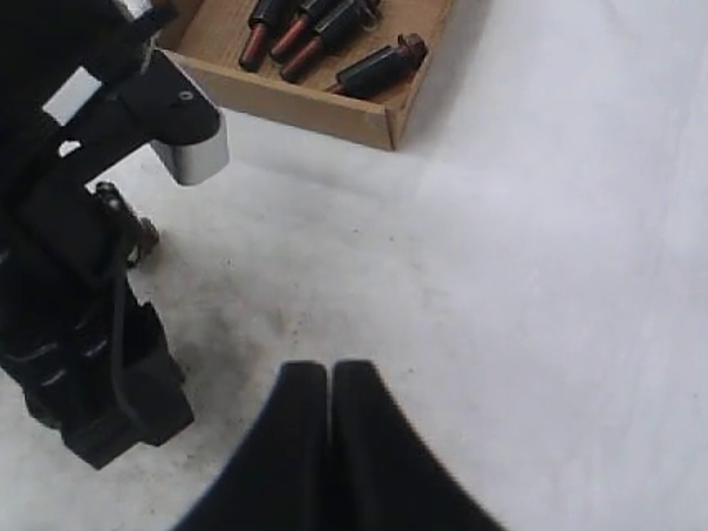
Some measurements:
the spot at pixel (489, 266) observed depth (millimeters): 396
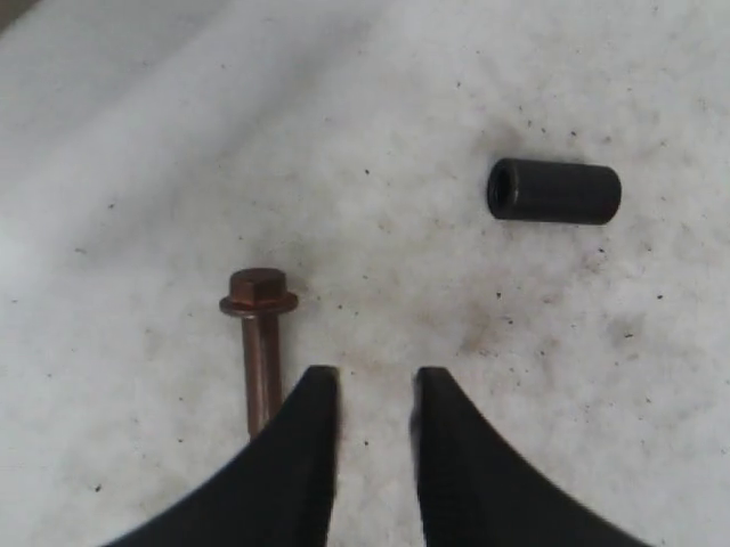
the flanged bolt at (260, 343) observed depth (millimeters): 148
